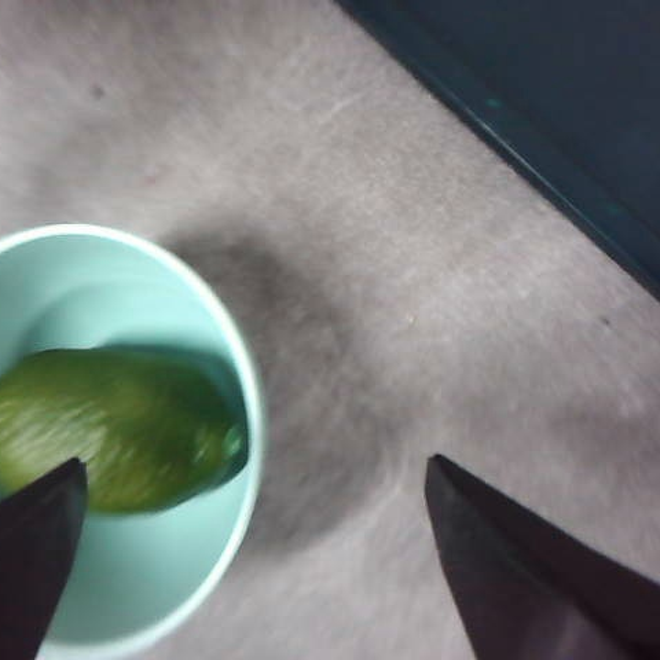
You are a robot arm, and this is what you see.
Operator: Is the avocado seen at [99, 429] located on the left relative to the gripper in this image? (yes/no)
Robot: Yes
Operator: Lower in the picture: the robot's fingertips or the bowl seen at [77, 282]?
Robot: The robot's fingertips are lower in the picture.
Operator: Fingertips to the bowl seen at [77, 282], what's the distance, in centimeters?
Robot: Estimated at 11.7 cm.
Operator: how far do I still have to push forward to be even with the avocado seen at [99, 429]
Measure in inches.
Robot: 2.0 in more.
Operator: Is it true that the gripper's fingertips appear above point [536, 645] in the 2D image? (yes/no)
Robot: Yes.
